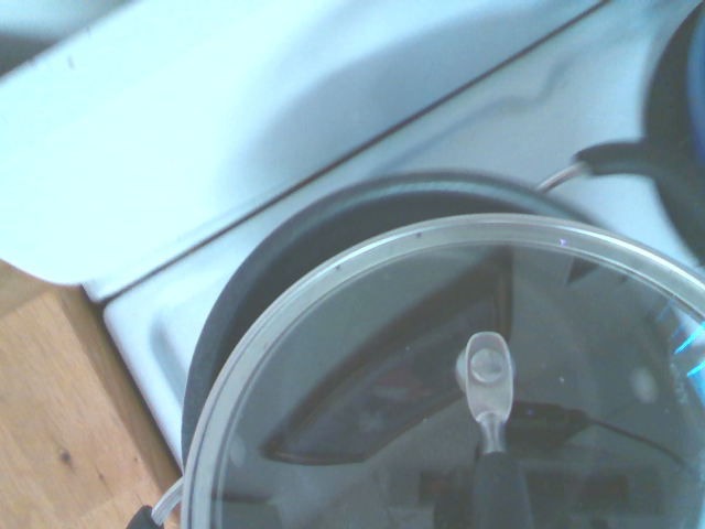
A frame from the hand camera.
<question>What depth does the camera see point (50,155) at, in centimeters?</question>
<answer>25 cm</answer>
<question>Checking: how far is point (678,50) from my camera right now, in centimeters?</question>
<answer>33 cm</answer>
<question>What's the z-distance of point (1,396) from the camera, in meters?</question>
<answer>0.32 m</answer>
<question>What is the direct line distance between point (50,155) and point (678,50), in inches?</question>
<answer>11 in</answer>
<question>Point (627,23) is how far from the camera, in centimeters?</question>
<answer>34 cm</answer>
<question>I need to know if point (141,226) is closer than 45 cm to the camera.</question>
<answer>yep</answer>
